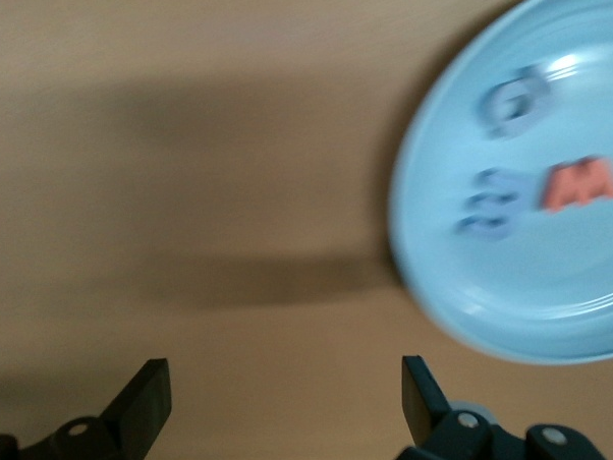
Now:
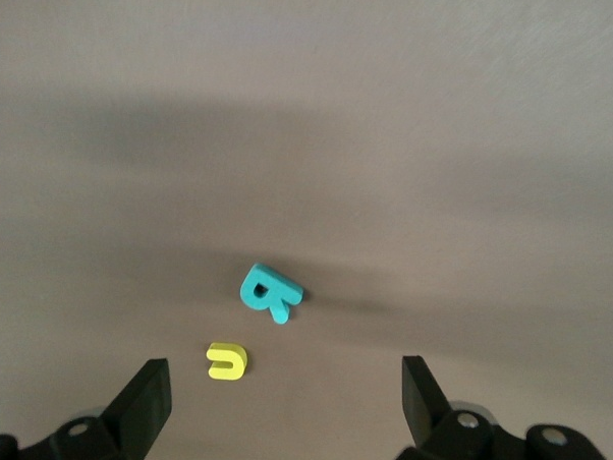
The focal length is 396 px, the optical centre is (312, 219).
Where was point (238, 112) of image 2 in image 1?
out of view
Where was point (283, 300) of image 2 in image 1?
out of view
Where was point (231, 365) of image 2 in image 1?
out of view
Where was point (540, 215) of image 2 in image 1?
hidden
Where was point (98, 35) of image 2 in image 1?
out of view
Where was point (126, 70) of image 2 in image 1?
out of view
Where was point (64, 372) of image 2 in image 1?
out of view
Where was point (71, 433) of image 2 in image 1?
on the gripper
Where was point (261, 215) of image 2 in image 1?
out of view
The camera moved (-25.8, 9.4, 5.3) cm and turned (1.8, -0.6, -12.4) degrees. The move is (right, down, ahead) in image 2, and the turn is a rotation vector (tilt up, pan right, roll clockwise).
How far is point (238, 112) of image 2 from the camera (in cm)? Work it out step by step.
Same point in image 1: out of view, so can't triangulate
Depth by eye ≈ 20.5 cm
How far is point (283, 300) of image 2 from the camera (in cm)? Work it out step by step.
Same point in image 1: out of view, so can't triangulate
Depth by eye ≈ 23.5 cm
